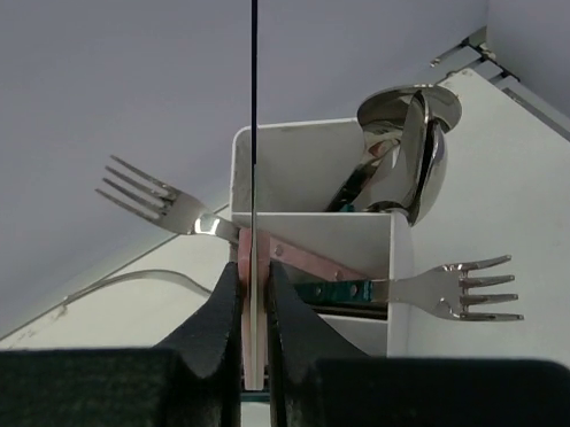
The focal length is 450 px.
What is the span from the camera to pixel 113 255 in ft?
1.448

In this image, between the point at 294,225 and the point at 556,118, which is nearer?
the point at 294,225

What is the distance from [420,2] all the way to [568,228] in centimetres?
22.8

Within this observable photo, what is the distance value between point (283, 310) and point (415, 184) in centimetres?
11.3

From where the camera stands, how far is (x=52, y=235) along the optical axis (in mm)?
410

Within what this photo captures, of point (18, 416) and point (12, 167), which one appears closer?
point (18, 416)

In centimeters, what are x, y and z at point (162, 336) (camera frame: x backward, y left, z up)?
(-37.1, 10.2, -10.3)

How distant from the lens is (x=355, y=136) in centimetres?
25.1

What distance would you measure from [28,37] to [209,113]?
0.492ft

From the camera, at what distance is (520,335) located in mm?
292

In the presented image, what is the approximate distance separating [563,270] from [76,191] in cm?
38.0

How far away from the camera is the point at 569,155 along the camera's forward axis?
348mm

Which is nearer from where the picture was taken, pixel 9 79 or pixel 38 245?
pixel 9 79

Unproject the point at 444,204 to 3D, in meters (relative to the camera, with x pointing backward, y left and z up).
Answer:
(-0.357, -0.123, 0.007)

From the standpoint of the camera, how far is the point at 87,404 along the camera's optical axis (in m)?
0.031

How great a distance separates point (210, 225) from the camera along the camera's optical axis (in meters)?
0.254

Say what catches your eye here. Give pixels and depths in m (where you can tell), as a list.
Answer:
- pink-handled knife [252, 315]
- green-handled fork [459, 284]: 0.191 m
- white divided bin [321, 233]: 0.263 m
- pink-handled fork [160, 202]: 0.244 m

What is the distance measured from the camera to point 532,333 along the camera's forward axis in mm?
291
